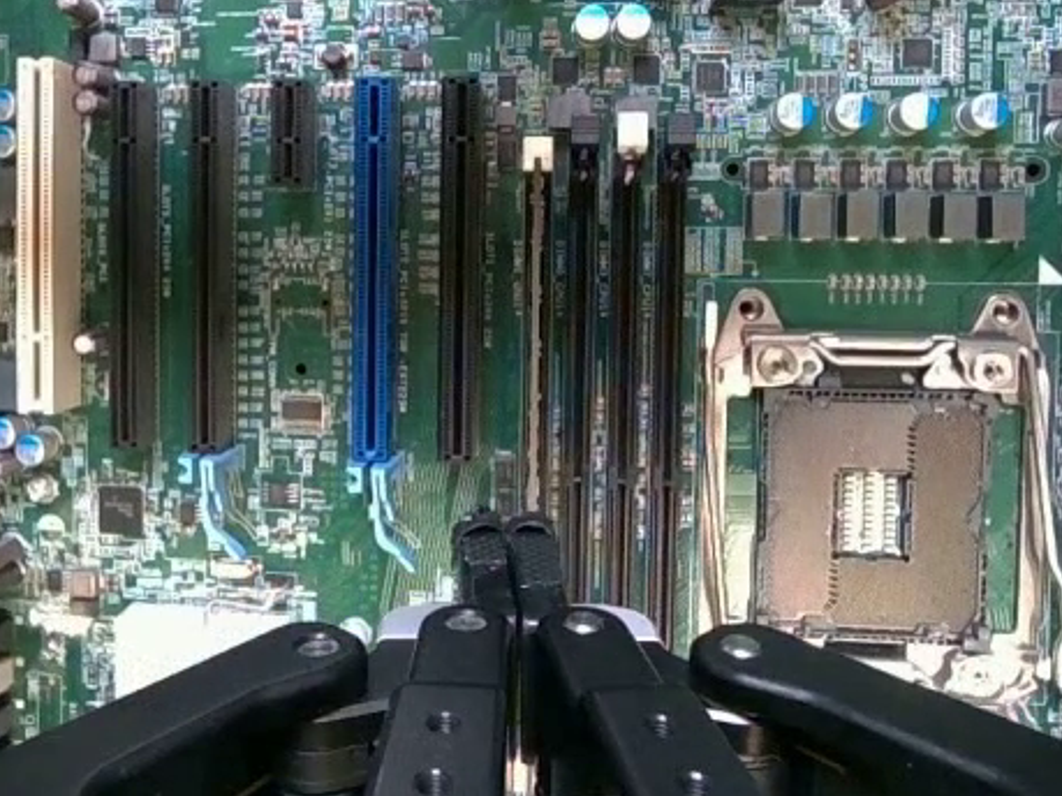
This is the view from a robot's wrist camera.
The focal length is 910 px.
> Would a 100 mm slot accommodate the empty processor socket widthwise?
yes
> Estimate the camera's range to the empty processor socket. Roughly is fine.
The scene depth at the empty processor socket is 208 mm.
